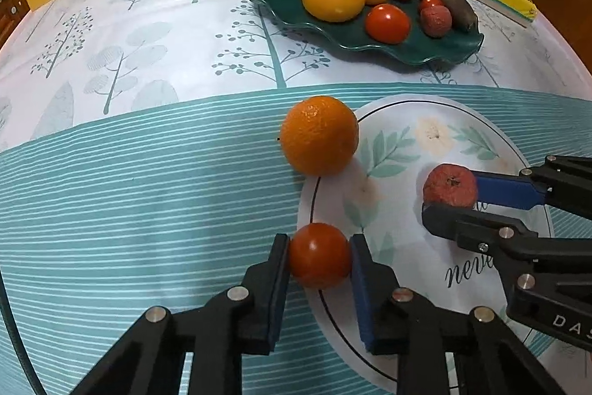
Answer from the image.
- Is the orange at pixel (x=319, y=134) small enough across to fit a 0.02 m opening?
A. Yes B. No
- B.
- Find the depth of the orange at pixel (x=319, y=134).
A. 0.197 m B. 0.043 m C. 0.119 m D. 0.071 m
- C.
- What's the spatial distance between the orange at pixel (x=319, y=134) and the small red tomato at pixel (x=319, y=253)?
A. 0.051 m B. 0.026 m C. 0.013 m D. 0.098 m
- A.
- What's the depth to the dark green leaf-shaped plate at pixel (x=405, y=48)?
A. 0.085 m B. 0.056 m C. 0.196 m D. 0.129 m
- C.
